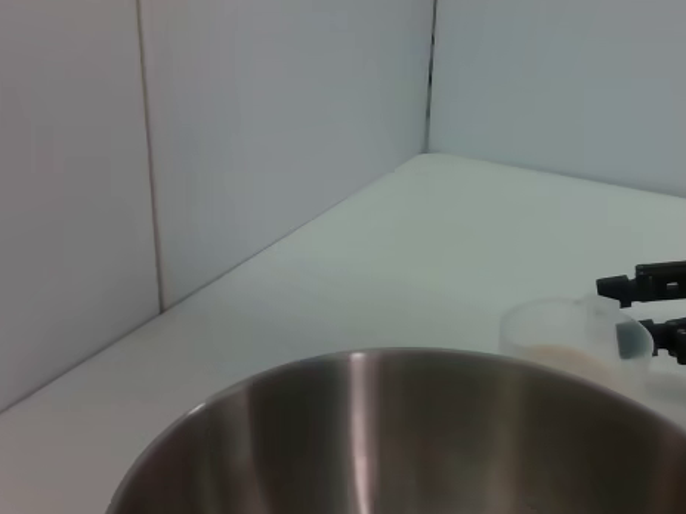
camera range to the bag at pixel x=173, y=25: bag not visible
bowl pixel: x=435, y=480
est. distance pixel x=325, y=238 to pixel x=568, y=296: 193 mm
